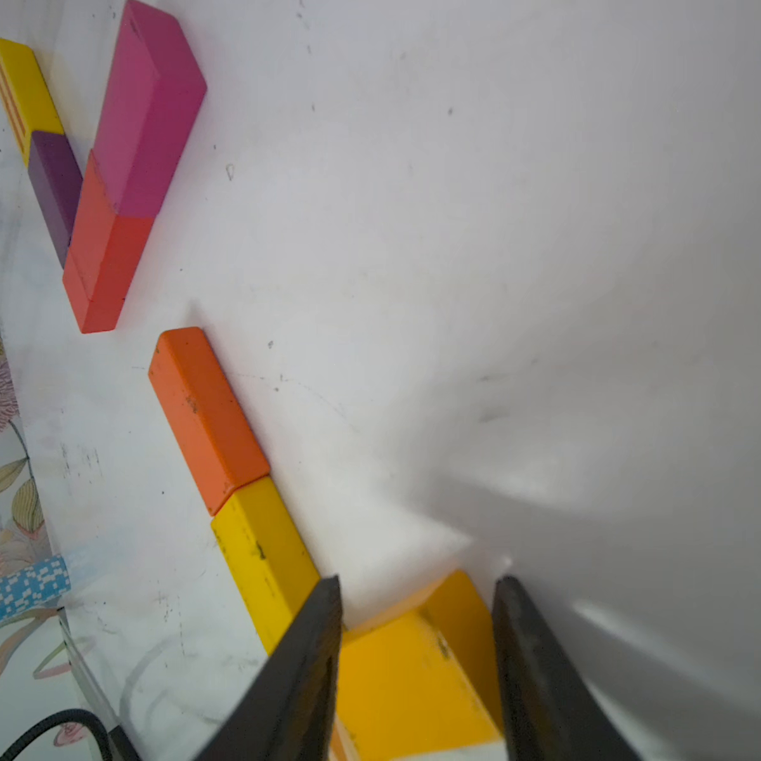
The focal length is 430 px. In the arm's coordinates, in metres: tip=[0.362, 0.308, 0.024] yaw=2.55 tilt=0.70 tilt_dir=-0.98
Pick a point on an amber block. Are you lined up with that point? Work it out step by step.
Amber block: pixel (413, 678)
Where the gripper would land if lowered straight down: (417, 608)
Error right in the image ≈ 0.001 m
Error up in the image ≈ -0.015 m
Image right, in the arm's axes = (cos(yaw), sin(yaw)) = (cos(2.55), sin(2.55)) = (-0.830, 0.558)
Image up, in the arm's axes = (-sin(yaw), cos(yaw)) = (-0.558, -0.830)
Move = error right × image right + error up × image up = 0.001 × (-0.830, 0.558) + (-0.015) × (-0.558, -0.830) = (0.008, 0.013) m
New position = tip + move = (0.362, 0.308) + (0.008, 0.013) = (0.370, 0.321) m
Distance to move = √(0.008² + 0.013²) = 0.015 m
Lined up (within 0.02 m)? 0.015 < 0.02, so yes
